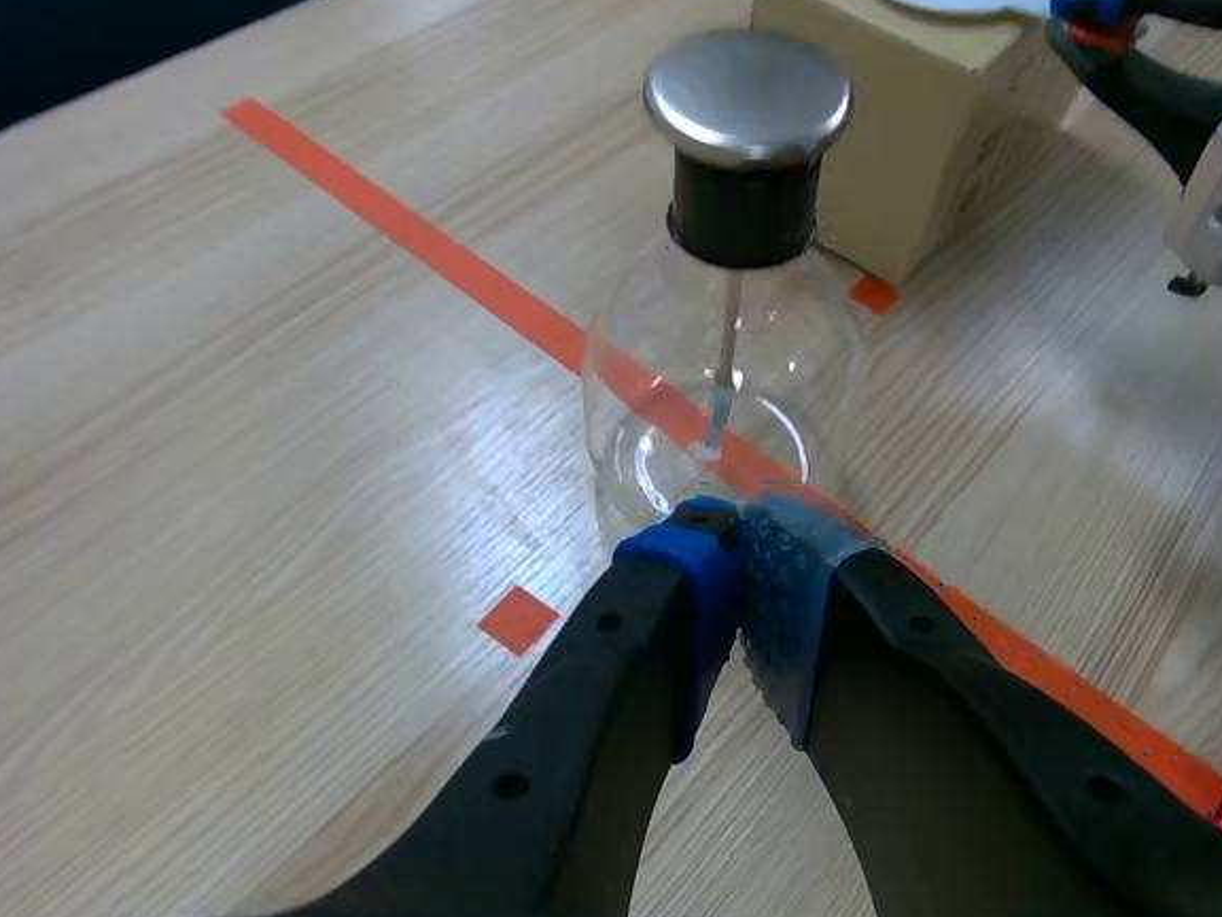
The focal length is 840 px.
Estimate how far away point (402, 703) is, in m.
0.268
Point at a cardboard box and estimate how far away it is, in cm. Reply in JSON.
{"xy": [953, 96], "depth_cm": 30.3}
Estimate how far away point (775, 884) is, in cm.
24.3
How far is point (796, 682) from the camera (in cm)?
10.1
